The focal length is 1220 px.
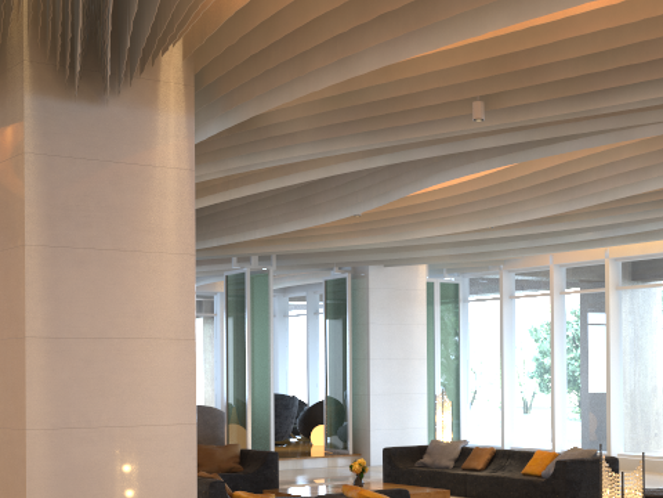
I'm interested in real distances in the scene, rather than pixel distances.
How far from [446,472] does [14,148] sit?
8.52 metres

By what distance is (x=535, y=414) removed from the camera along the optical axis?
71.1 feet

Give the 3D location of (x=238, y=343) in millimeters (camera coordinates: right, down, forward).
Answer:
(-1561, 1611, 21022)

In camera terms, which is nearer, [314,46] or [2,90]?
[314,46]

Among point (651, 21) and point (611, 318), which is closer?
point (651, 21)

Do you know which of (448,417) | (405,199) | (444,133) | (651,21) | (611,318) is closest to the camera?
(651,21)

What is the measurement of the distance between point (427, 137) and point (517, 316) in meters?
12.7

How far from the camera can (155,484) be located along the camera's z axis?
29.4 ft

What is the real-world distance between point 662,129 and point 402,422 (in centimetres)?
1283

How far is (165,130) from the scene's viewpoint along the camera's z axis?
9.28 meters

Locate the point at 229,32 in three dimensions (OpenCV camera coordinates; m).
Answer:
(-0.67, -1.45, 8.60)

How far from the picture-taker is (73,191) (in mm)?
8865

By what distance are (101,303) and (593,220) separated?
27.8ft

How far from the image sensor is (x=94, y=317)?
29.0 feet

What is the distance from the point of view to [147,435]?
897 centimetres

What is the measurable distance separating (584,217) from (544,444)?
694 centimetres

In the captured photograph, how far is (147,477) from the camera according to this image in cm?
894

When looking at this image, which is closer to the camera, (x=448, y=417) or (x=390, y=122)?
(x=390, y=122)

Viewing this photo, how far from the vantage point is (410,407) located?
71.9 ft

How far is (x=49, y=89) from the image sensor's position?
885 centimetres

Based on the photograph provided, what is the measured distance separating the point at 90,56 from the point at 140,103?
46cm

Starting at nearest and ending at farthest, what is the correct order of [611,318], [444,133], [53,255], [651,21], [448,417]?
[651,21], [53,255], [444,133], [448,417], [611,318]

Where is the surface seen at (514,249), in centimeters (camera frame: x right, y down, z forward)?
(293, 0, 1955)
